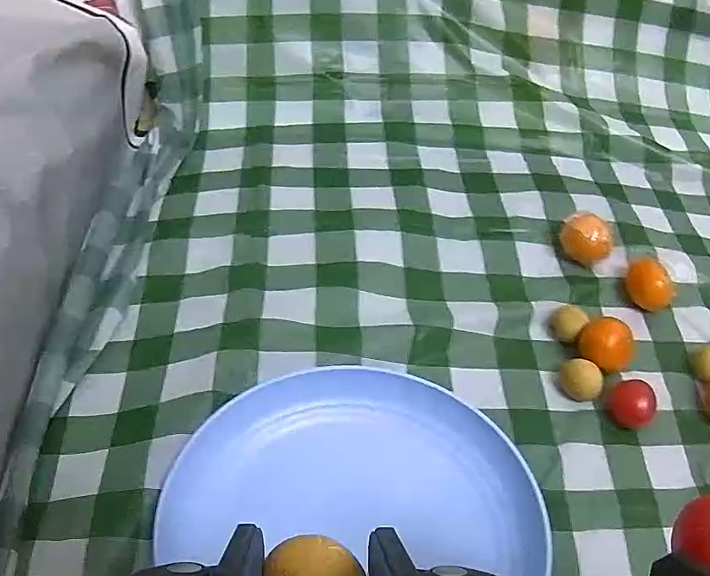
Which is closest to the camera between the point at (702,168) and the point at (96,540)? point at (96,540)
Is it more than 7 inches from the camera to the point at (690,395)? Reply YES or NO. YES.
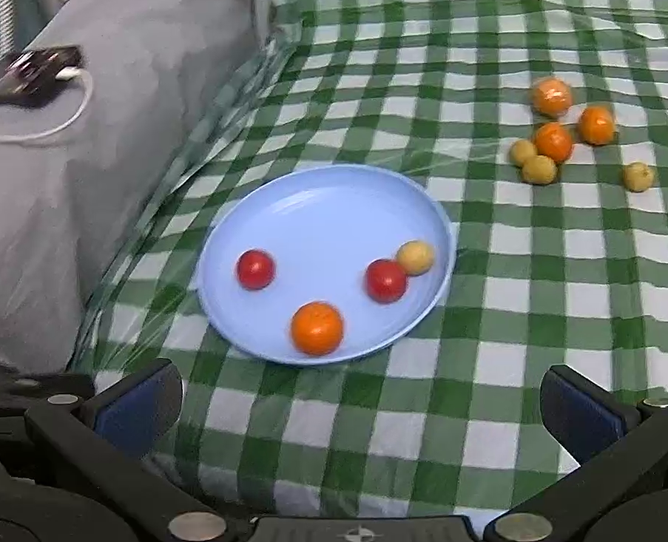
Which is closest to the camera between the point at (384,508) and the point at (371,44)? point at (384,508)
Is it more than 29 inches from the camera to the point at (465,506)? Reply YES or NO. NO.
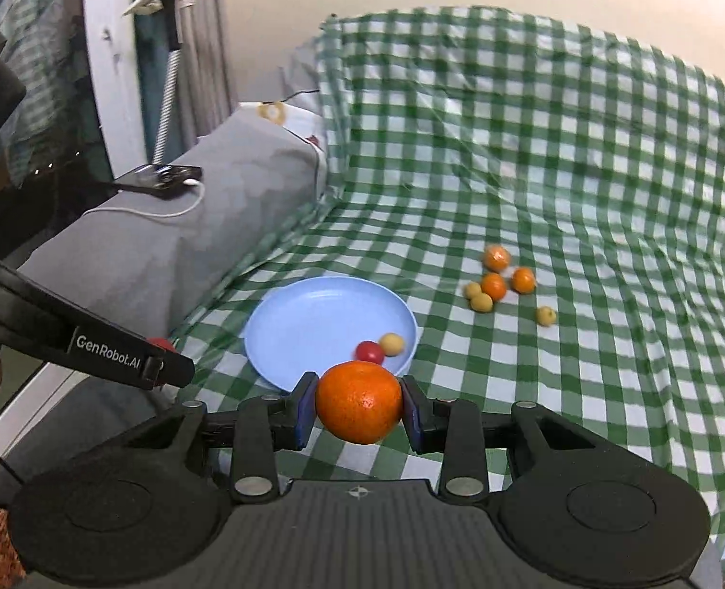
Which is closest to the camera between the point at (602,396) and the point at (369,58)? point at (602,396)
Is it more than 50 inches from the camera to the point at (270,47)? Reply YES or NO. NO.
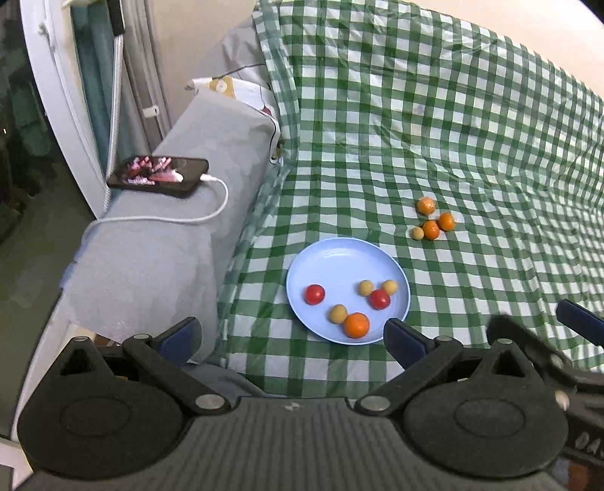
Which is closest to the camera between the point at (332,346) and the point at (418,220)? point at (332,346)
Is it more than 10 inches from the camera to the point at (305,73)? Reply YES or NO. YES.
